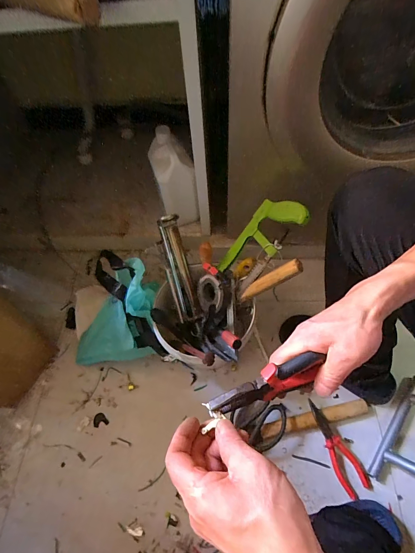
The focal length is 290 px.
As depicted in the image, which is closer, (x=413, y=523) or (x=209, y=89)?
(x=209, y=89)

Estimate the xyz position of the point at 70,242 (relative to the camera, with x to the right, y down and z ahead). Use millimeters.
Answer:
(-411, -103, 865)

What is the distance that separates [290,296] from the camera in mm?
826

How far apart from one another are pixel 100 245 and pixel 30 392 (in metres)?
0.428

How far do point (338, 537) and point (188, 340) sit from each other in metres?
0.422

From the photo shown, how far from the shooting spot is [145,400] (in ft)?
2.285

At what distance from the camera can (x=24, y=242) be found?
85.4cm

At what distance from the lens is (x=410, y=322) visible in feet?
1.429

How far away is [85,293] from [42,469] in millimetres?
427

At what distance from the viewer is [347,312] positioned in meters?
0.307

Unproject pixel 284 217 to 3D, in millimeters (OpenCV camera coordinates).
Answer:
(151, -116, 561)

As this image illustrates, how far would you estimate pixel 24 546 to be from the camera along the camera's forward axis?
1.848 feet

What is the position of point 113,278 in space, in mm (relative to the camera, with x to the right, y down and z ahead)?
(-204, 5, 626)

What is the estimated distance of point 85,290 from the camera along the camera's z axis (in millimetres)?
838

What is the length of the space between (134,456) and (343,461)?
452 mm

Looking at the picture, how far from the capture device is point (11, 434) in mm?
656

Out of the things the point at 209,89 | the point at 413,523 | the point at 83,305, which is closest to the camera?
the point at 209,89

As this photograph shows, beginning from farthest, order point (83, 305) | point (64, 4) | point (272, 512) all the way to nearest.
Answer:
point (83, 305)
point (64, 4)
point (272, 512)

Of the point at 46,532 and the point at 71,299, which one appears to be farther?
the point at 71,299

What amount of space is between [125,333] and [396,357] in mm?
648

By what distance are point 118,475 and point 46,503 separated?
6.00 inches

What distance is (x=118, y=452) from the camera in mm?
629
